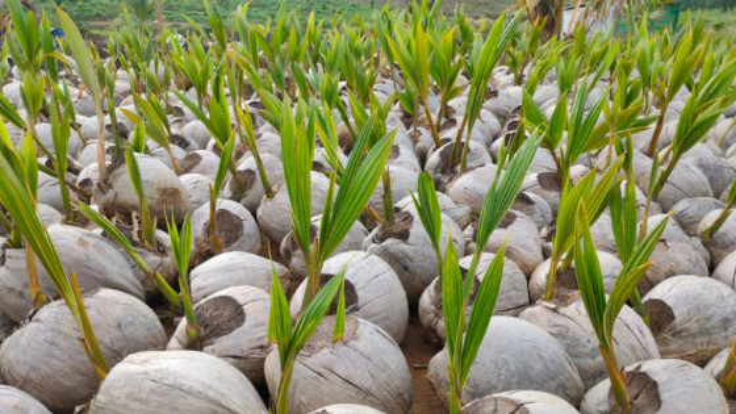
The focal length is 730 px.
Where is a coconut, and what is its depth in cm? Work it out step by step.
Pixel: (513, 364)
Edge pixels: (429, 367), (572, 362)
Apparent size = sqrt((572 - 429)^2 + (367 - 362)^2) = 143 px
Real size: about 20.0 cm
Distance = focal length * real size / apparent size = 730 * 20.0 / 143 = 102.1 cm
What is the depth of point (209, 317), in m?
1.14
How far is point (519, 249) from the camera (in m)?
1.38
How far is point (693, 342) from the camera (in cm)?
114.6
